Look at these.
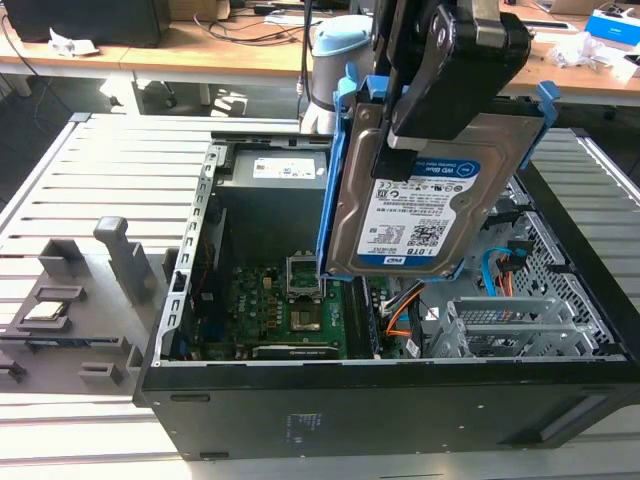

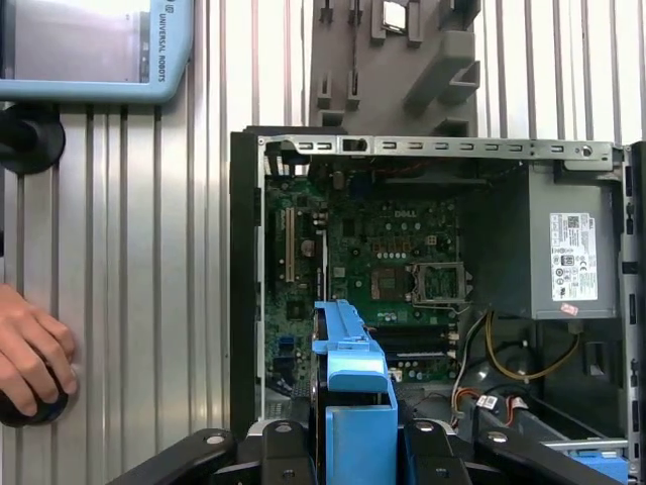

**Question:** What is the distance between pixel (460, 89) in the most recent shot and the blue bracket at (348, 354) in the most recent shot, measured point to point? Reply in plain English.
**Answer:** Around 0.440 m.

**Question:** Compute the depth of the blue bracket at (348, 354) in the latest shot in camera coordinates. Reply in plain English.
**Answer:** It's roughly 0.134 m from the lens.

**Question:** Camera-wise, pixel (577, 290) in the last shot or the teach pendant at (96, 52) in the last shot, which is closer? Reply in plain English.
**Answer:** Looks like pixel (577, 290) in the last shot.

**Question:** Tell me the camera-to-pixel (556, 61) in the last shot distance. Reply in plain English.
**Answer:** Its depth is about 0.529 m.

